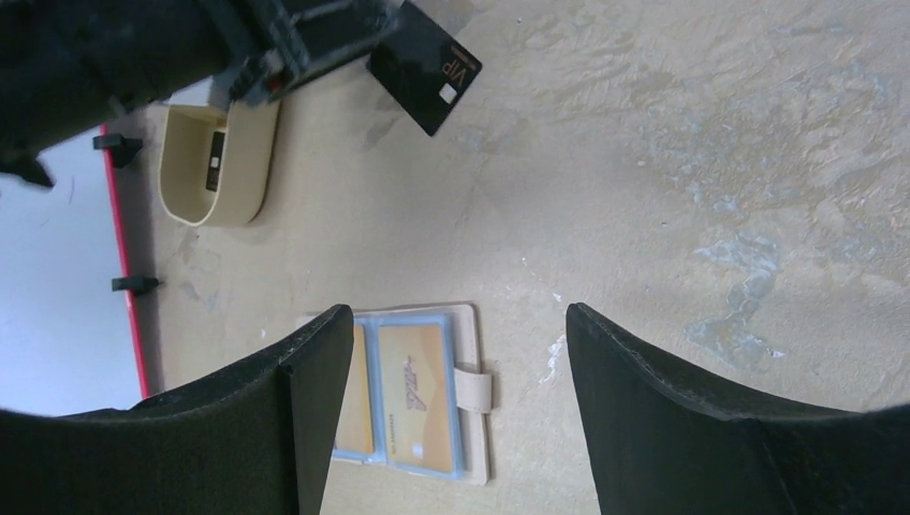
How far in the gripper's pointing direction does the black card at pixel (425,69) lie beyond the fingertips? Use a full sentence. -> Measured along the approach axis, the fingertips are short of the black card at pixel (425,69) by 20 cm.
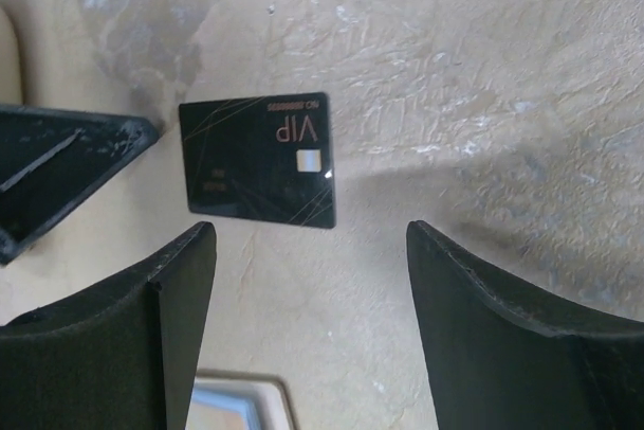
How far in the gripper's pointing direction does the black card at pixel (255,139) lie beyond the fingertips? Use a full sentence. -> Measured along the approach axis, the fingertips are short of the black card at pixel (255,139) by 6 cm.
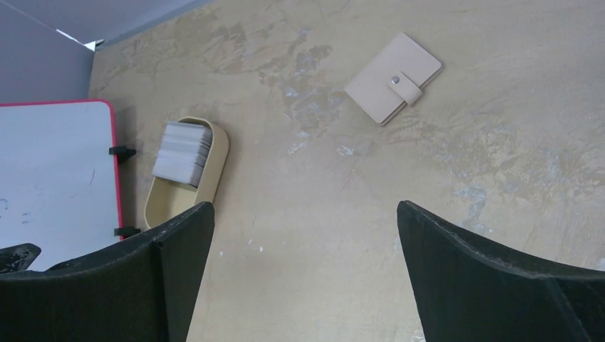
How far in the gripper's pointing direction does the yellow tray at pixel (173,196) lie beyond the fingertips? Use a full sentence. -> Measured along the approach axis, the fingertips are short of the yellow tray at pixel (173,196) by 22 cm.
